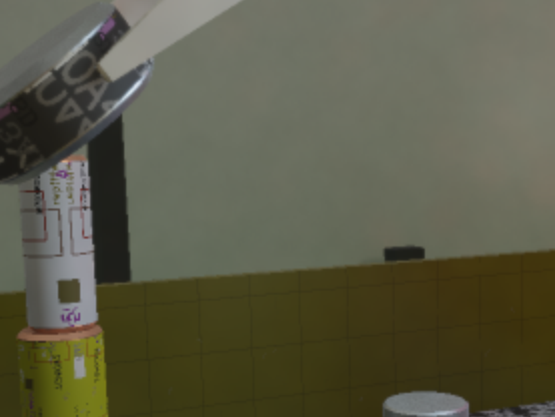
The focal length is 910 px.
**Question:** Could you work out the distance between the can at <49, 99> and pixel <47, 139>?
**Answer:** roughly 1.5cm

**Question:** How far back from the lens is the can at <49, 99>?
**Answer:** Around 34.1cm.

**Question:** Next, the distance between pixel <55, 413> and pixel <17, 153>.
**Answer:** I get 37.8cm.

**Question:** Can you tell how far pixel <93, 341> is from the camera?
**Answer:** Roughly 69.1cm from the viewpoint.

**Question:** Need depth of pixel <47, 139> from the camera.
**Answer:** Its depth is about 34.5cm.

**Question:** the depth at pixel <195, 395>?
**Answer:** That's 98.1cm.

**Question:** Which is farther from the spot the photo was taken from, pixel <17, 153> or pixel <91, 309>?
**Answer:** Farther: pixel <91, 309>

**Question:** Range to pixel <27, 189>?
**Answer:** Looks like 67.7cm.

